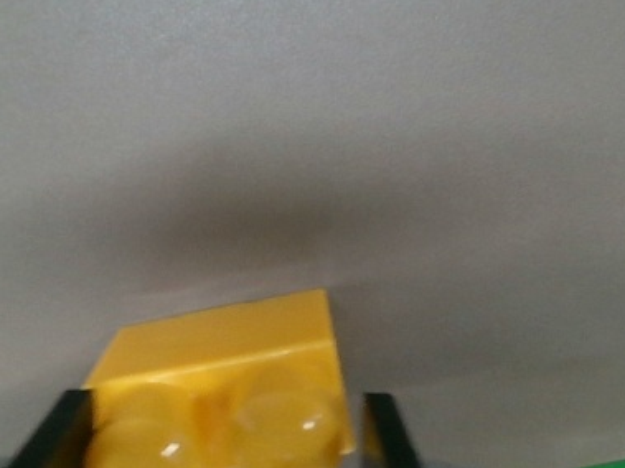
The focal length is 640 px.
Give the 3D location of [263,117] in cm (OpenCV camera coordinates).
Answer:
(-1.4, -3.2, 17.6)

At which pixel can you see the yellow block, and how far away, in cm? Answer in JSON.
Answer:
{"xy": [221, 411], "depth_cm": 15.0}

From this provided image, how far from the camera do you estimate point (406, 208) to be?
0.185 m

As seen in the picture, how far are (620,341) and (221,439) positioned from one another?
124 mm

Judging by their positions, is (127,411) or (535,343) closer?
(127,411)

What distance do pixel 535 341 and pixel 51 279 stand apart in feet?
0.474

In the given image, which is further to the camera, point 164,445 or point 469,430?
point 469,430

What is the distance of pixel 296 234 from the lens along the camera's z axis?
18.5cm

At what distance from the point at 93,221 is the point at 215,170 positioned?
0.039m

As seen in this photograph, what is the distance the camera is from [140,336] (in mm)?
177

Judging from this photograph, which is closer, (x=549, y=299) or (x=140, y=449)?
(x=140, y=449)

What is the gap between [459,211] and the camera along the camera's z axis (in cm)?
18.6

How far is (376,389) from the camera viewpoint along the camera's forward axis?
200 millimetres

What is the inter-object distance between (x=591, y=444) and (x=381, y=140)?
0.380ft

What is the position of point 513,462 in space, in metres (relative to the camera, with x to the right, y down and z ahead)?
(0.062, 0.070, 0.209)

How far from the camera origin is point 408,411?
7.95 inches

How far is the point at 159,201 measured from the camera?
0.592 feet

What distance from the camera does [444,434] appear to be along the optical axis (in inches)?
8.06
